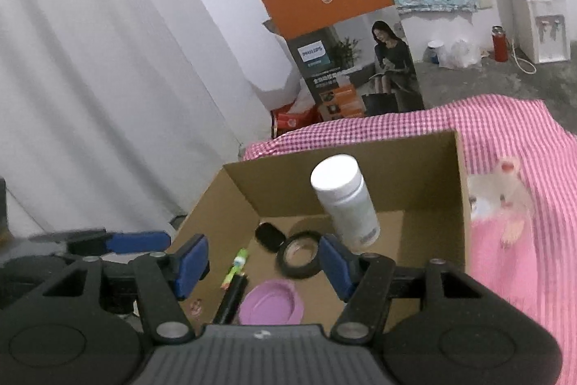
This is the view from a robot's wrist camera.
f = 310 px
which one closer to camera, the white bottle at (346, 201) or the white curtain at (54, 82)?
white bottle
the white bottle at (346, 201) broader than 3 cm
(yes/no)
Yes.
Please compare the green pen at (237, 266) and the pink lid at (271, 304) and say which is nearer to the camera.
pink lid
What's the z-distance of the black tape roll at (298, 255) from the camera? Give it in centimetres. Digits only.
38.2
